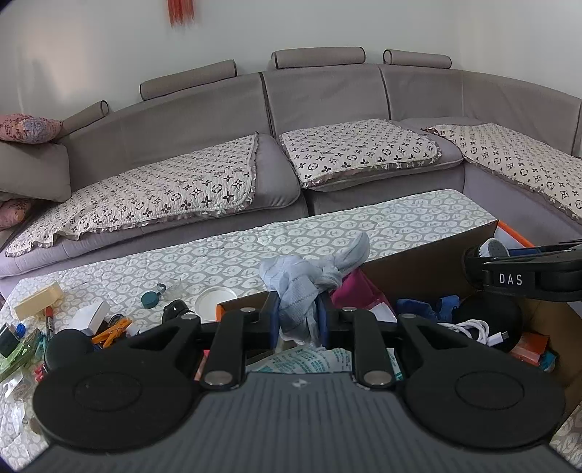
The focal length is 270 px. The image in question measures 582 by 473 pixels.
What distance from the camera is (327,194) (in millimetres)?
730

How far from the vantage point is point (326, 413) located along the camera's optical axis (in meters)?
0.048

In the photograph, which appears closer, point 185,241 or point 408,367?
point 408,367

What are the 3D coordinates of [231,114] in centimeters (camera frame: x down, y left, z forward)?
(-52.1, 30.2, 106.5)

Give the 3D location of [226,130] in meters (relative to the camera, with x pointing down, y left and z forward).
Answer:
(-0.454, 0.324, 1.093)

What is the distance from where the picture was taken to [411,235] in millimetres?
322

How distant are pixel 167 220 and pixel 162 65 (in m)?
0.841

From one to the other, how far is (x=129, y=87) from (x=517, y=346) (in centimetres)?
145.0

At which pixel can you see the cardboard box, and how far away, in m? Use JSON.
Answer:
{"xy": [429, 262], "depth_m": 0.185}

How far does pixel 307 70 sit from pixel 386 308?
1.181 m

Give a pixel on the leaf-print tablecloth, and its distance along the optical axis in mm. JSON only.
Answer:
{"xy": [327, 218], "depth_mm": 370}

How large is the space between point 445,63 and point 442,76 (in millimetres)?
105

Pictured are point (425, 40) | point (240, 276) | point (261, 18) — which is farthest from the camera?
point (425, 40)

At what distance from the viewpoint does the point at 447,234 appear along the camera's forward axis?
314 millimetres

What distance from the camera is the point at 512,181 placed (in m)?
0.610

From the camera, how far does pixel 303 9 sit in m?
0.941

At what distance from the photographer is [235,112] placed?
3.493 feet

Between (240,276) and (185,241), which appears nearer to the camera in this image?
(240,276)

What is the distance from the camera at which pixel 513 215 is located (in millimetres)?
652
